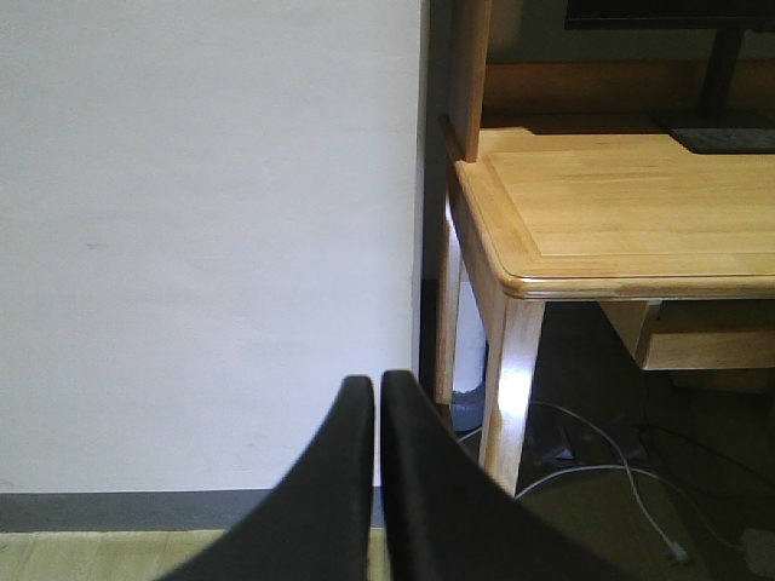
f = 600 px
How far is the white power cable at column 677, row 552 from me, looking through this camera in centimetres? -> 110.6 cm.
